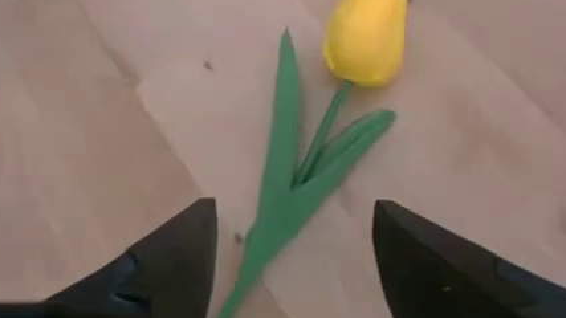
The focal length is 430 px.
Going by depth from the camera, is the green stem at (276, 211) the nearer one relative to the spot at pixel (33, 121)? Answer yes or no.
yes

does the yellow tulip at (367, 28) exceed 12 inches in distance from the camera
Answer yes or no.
no

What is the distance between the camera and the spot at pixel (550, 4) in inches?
Looks like 7.8 inches.

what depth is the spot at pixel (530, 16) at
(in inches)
7.8 inches from the camera.

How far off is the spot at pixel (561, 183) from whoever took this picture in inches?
I'd estimate 7.3 inches.

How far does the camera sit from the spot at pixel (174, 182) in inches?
Looks like 7.8 inches.

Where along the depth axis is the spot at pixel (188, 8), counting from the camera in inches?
The camera is 8.5 inches from the spot at pixel (188, 8).

